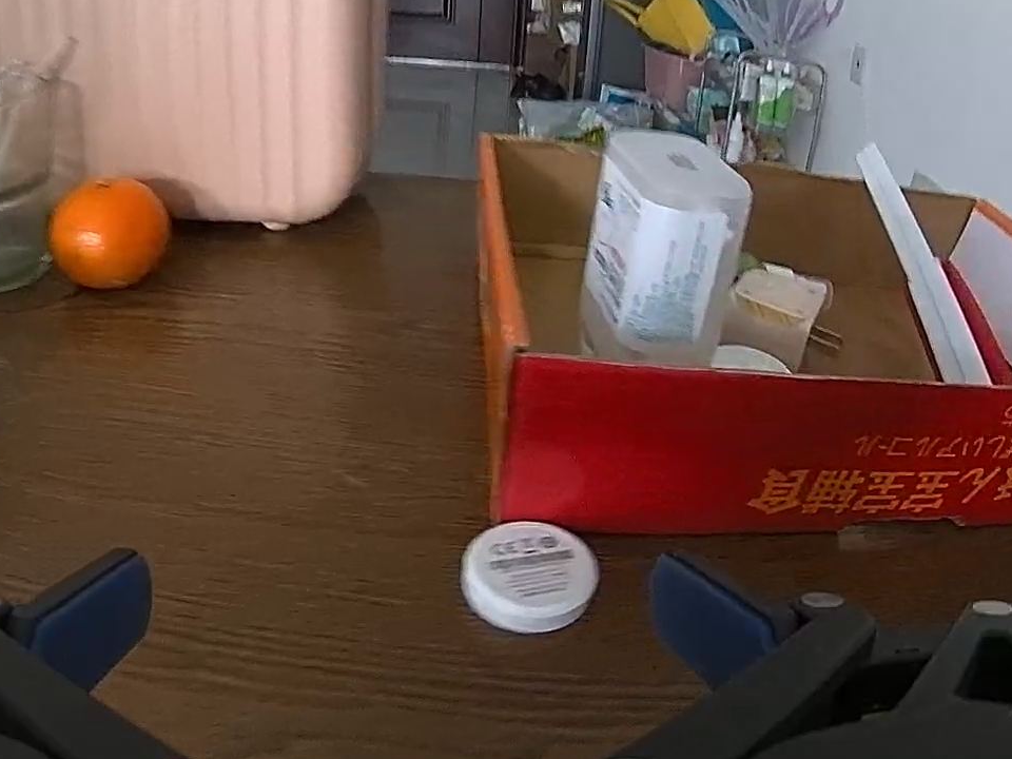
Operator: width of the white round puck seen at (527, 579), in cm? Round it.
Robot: approximately 4cm
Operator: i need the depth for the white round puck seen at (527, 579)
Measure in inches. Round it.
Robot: approximately 9in
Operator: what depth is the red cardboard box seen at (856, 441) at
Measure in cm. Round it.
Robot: approximately 23cm
